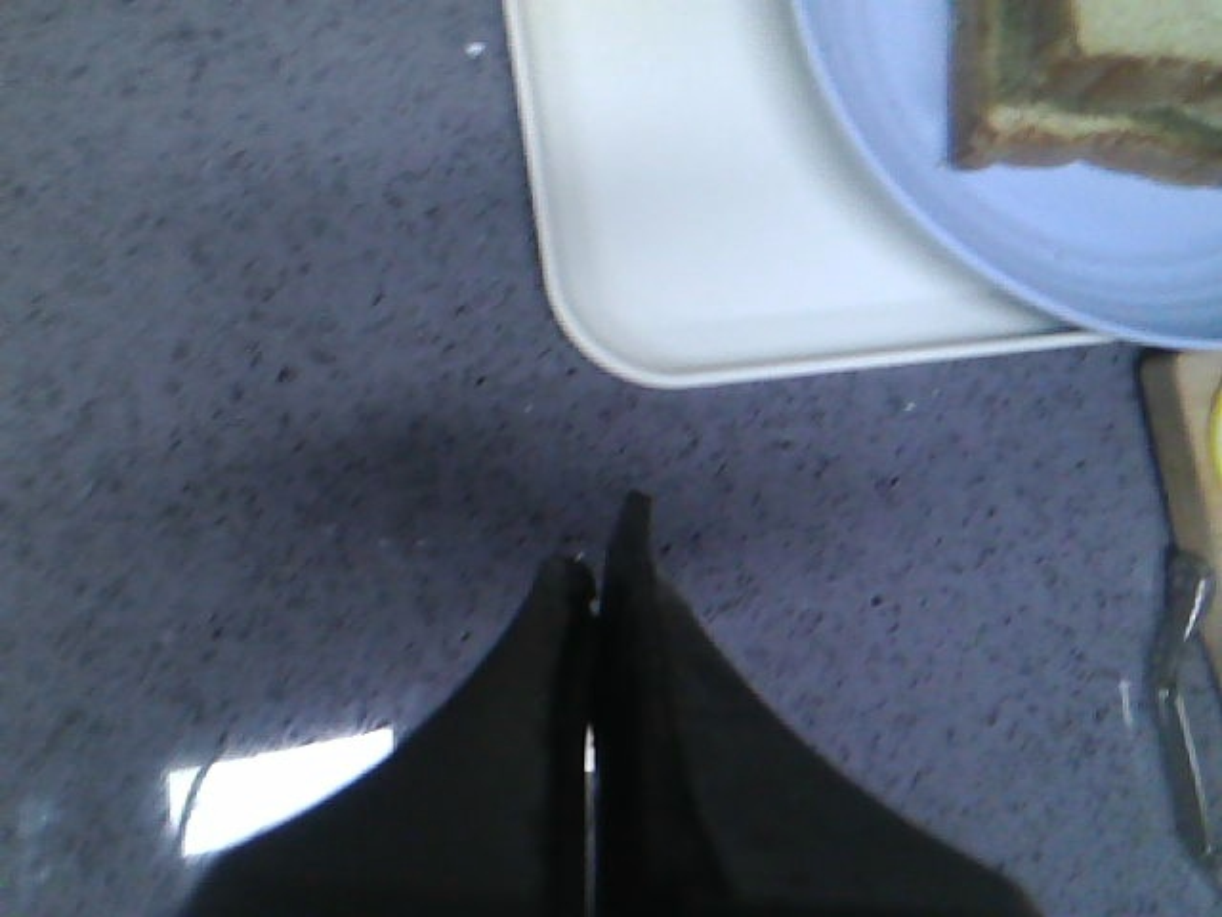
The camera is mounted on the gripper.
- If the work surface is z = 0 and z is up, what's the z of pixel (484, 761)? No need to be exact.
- Approximately 18 centimeters
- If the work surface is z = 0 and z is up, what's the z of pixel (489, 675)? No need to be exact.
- Approximately 16 centimeters
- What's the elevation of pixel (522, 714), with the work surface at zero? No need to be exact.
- Approximately 17 centimeters
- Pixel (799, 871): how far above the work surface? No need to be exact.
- Approximately 20 centimeters
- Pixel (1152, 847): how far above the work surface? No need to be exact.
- Approximately 0 centimeters
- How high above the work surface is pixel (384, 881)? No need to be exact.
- Approximately 20 centimeters
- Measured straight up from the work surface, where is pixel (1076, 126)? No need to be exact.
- Approximately 3 centimeters
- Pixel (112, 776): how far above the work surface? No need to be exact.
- Approximately 0 centimeters
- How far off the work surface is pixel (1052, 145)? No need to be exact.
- Approximately 3 centimeters
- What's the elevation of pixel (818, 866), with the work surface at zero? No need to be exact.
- Approximately 20 centimeters
